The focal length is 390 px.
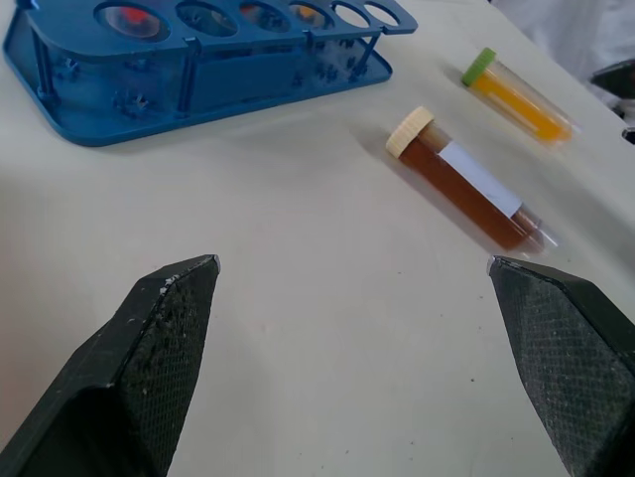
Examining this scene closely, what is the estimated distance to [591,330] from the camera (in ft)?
0.206

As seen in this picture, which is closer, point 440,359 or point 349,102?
point 440,359

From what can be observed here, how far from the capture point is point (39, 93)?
0.551ft

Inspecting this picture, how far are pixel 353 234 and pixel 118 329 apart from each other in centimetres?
15.1

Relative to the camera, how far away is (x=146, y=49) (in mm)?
155

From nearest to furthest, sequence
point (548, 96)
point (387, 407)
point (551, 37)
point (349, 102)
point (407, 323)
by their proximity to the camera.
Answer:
point (387, 407), point (407, 323), point (349, 102), point (548, 96), point (551, 37)

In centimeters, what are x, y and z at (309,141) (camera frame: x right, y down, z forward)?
(-0.5, -5.9, 23.4)

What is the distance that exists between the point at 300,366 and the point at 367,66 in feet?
0.797

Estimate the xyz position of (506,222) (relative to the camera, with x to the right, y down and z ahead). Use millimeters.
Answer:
(112, -11, 231)

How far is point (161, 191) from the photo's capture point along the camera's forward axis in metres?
0.174

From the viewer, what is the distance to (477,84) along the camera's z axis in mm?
368

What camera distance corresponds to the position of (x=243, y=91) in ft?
0.698

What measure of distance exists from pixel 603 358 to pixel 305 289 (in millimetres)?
123

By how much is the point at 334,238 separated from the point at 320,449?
97mm

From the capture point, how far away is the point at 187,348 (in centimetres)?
7.8

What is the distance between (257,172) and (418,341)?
115 mm

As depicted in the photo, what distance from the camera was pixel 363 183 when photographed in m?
0.231

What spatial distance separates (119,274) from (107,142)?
0.068 m

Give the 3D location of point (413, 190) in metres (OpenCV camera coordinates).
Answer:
(0.060, -0.032, 0.246)

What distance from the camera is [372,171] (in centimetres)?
24.1

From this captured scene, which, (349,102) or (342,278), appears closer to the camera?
(342,278)

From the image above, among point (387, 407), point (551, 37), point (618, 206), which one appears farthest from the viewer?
point (551, 37)
